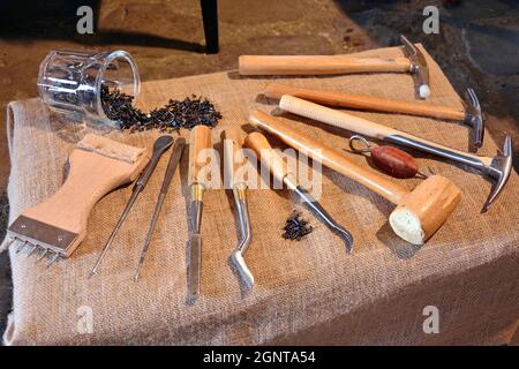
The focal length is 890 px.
How far does the glass tumbler @ x=85, y=81 extend at its longest? Reply in plain English.
=> 12.7 centimeters or so.
The glass tumbler @ x=85, y=81: how wide? Reply in plain English.
=> My estimate is 8.4 centimeters.
The wooden handled hammer @ x=408, y=141 — real length? Reply in plain English.
=> Looks like 29.4 centimeters.
I'd like the real length of the wooden mallet @ x=408, y=205, please. Reply in plain English.
=> Roughly 24.7 centimeters at its longest.
